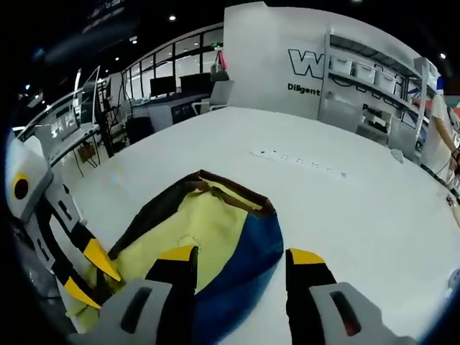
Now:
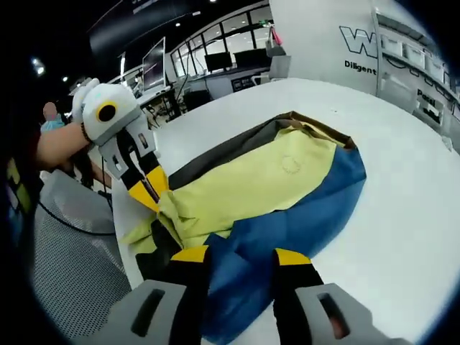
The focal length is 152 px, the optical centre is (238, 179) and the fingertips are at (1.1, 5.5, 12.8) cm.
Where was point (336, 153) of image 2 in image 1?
[245, 225]
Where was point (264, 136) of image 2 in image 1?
[169, 204]
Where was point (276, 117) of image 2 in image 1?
[182, 179]
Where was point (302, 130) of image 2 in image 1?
[213, 191]
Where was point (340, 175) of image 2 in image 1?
[248, 256]
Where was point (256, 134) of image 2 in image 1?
[161, 203]
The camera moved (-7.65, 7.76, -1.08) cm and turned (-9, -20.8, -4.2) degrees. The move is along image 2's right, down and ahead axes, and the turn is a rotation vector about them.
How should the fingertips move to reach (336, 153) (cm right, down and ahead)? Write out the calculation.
Match in image 1: (245, 225)
Lens distortion: too large to triangulate
Depth by eye ~ 20.5 cm
Right of the camera ~ 15.5 cm
Down from the camera ~ -4.2 cm
From the fingertips = (right, down, depth) - fingertips = (15.5, -4.2, 20.5) - (1.1, 5.5, 12.8) = (14.4, -9.7, 7.7) cm
If I closed now, would that point be between the fingertips? no
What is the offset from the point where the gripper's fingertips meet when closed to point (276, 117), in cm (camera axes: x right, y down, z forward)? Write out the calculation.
Match in image 1: (182, 179)
Lens distortion: too large to triangulate
Depth by eye ~ 28.3 cm
Right of the camera ~ 7.6 cm
Down from the camera ~ -12.6 cm
From the fingertips = (right, down, depth) - fingertips = (7.6, -12.6, 28.3) - (1.1, 5.5, 12.8) = (6.5, -18.1, 15.5) cm
If I closed now, would that point be between the fingertips? no
